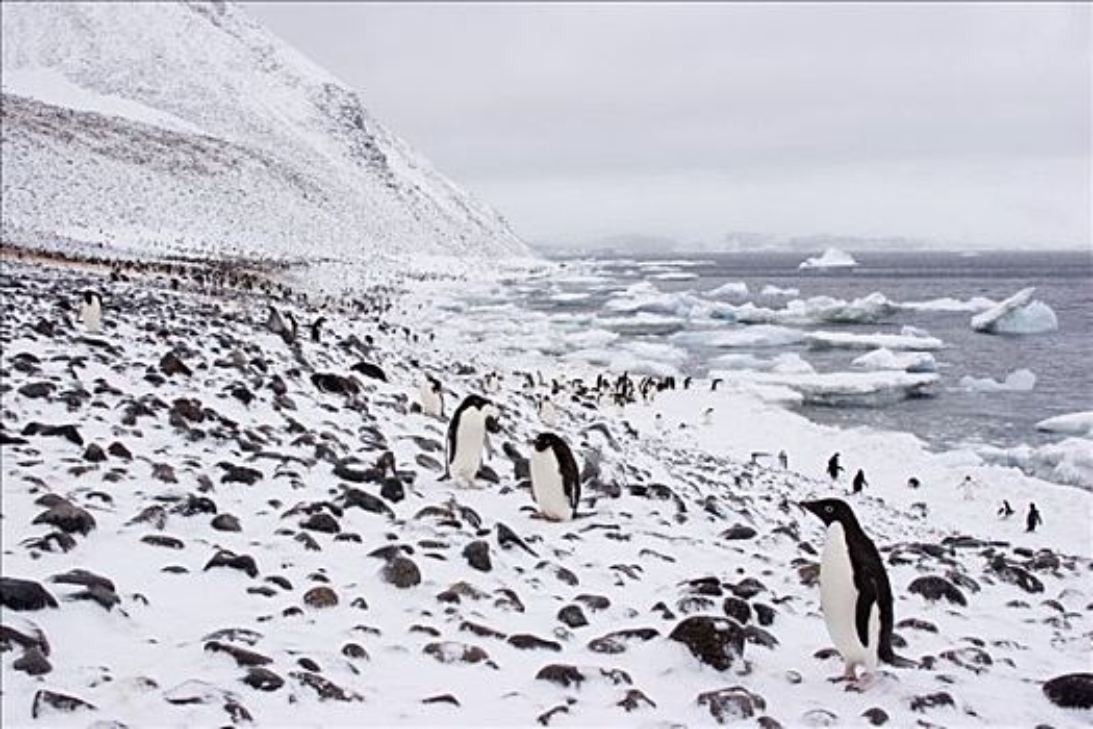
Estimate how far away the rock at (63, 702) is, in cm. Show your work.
Opposite edges: (31, 715), (96, 706)
Actual size ≈ 23.2 cm
Apparent size = sqrt((96 - 31)^2 + (715 - 706)^2) = 66 px
Focal length ≈ 950 px
Distance = focal length * actual size / apparent size = 950 * 23.2 / 66 = 333.9 cm
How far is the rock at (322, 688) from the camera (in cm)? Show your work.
Opposite edges: (290, 673), (362, 699)
Actual size ≈ 31.0 cm
Apparent size = sqrt((362 - 290)^2 + (699 - 673)^2) = 77 px
Distance = focal length * actual size / apparent size = 950 * 31.0 / 77 = 382.5 cm
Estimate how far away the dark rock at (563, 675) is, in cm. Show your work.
Opposite edges: (539, 669), (584, 681)
Actual size ≈ 20.9 cm
Apparent size = sqrt((584 - 539)^2 + (681 - 669)^2) = 47 px
Distance = focal length * actual size / apparent size = 950 * 20.9 / 47 = 422.4 cm
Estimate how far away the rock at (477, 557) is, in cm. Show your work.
Opposite edges: (480, 539), (480, 571)
Actual size ≈ 19.8 cm
Apparent size = 571 - 539 = 32 px
Distance = focal length * actual size / apparent size = 950 * 19.8 / 32 = 587.8 cm
